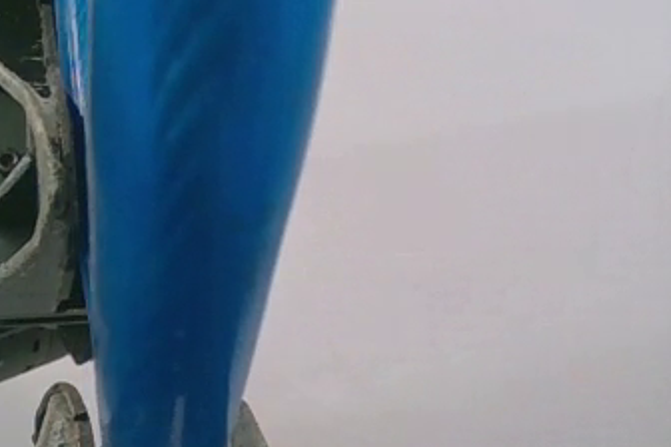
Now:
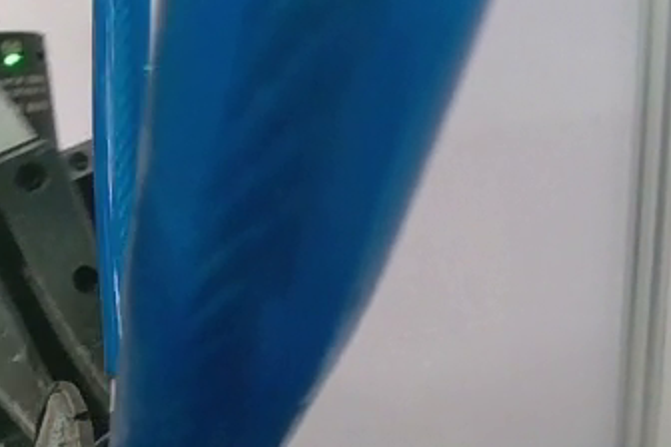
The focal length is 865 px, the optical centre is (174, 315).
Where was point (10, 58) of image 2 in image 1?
moved
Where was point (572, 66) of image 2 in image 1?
[630, 47]
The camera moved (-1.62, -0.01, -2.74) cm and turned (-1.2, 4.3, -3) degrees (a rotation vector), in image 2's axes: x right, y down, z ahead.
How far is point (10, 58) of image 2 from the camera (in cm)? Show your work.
In image 1: it moved, so can't triangulate
Depth by eye ≈ 30.4 cm
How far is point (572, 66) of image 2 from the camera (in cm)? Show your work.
In image 1: (630, 47)
Lens distortion: small
Without the rotation = (630, 47) rotated by (1.2, -4.3, 3) degrees = (566, 59)
Shift in y = 59 − 66 = -7 px, too small to triangulate
Depth by eye ≈ 86.4 cm
